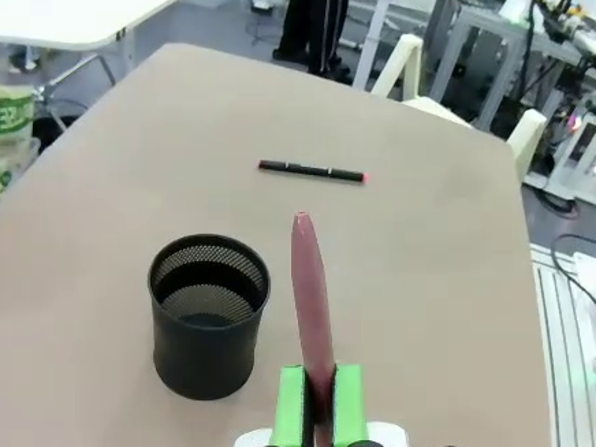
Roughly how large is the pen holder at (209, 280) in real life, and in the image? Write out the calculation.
Physical size ≈ 12.3 cm
Edges: (209, 235), (209, 398)
Apparent size = 398 − 235 = 163 px
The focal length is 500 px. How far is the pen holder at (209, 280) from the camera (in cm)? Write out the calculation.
Depth = focal length × physical size / apparent size = 500 × 12.3 / 163 = 37.7 cm
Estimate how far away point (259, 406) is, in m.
0.378
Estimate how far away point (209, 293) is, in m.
0.378
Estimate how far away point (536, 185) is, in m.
2.387
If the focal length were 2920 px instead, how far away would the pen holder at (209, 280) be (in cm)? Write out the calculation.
Depth = focal length × physical size / apparent size = 2920 × 12.3 / 163 = 220.3 cm
